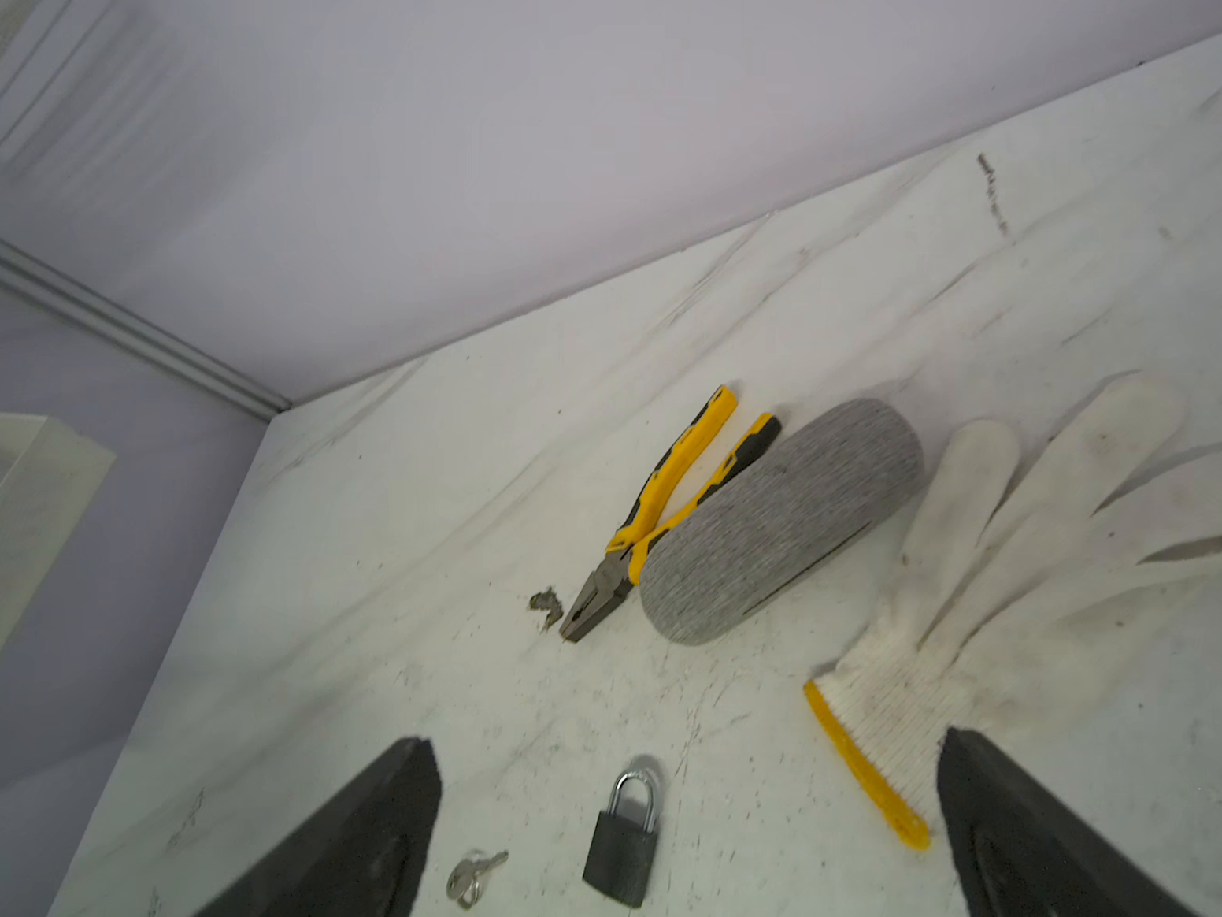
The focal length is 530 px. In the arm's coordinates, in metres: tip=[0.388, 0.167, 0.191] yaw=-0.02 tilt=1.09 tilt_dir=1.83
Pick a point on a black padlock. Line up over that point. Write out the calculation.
Black padlock: at (624, 841)
Spot straight below the gripper: (866, 786)
Error right in the image ~ -0.116 m
Error up in the image ~ -0.019 m
Image right, in the arm's axes = (cos(yaw), sin(yaw)) = (cos(-0.02), sin(-0.02)) = (1.000, -0.020)
Image up, in the arm's axes = (-sin(yaw), cos(yaw)) = (0.020, 1.000)
Move = error right * image right + error up * image up = -0.116 * (1.000, -0.020) + (-0.019) * (0.020, 1.000) = (-0.116, -0.017) m
Target = tip + move = (0.388, 0.167) + (-0.116, -0.017) = (0.272, 0.150) m
Distance to move = sqrt((-0.116)**2 + (-0.017)**2) = 0.117 m
Already lined up (within 0.02 m)? 0.117 >= 0.02, so no
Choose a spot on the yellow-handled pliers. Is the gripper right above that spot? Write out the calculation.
Yellow-handled pliers: at (620, 569)
Spot straight below the gripper: (866, 786)
Error right in the image ~ -0.122 m
Error up in the image ~ 0.107 m
Image right, in the arm's axes = (cos(yaw), sin(yaw)) = (cos(-0.02), sin(-0.02)) = (1.000, -0.020)
Image up, in the arm's axes = (-sin(yaw), cos(yaw)) = (0.020, 1.000)
Move = error right * image right + error up * image up = -0.122 * (1.000, -0.020) + 0.107 * (0.020, 1.000) = (-0.120, 0.109) m
Target = tip + move = (0.388, 0.167) + (-0.120, 0.109) = (0.268, 0.276) m
Distance to move = sqrt((-0.120)**2 + 0.109**2) = 0.162 m
Lined up (within 0.02 m)? 0.162 >= 0.02, so no
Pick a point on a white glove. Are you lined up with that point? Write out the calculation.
White glove: at (1029, 595)
Spot straight below the gripper: (866, 786)
Error right in the image ~ 0.078 m
Error up in the image ~ 0.062 m
Image right, in the arm's axes = (cos(yaw), sin(yaw)) = (cos(-0.02), sin(-0.02)) = (1.000, -0.020)
Image up, in the arm's axes = (-sin(yaw), cos(yaw)) = (0.020, 1.000)
Move = error right * image right + error up * image up = 0.078 * (1.000, -0.020) + 0.062 * (0.020, 1.000) = (0.079, 0.060) m
Target = tip + move = (0.388, 0.167) + (0.079, 0.060) = (0.467, 0.227) m
Distance to move = sqrt(0.079**2 + 0.060**2) = 0.099 m
Lined up (within 0.02 m)? 0.099 >= 0.02, so no
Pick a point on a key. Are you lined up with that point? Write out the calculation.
Key: at (462, 888)
Spot straight below the gripper: (866, 786)
Error right in the image ~ -0.226 m
Error up in the image ~ -0.042 m
Image right, in the arm's axes = (cos(yaw), sin(yaw)) = (cos(-0.02), sin(-0.02)) = (1.000, -0.020)
Image up, in the arm's axes = (-sin(yaw), cos(yaw)) = (0.020, 1.000)
Move = error right * image right + error up * image up = -0.226 * (1.000, -0.020) + (-0.042) * (0.020, 1.000) = (-0.227, -0.037) m
Target = tip + move = (0.388, 0.167) + (-0.227, -0.037) = (0.161, 0.130) m
Distance to move = sqrt((-0.227)**2 + (-0.037)**2) = 0.230 m
Lined up (within 0.02 m)? 0.230 >= 0.02, so no
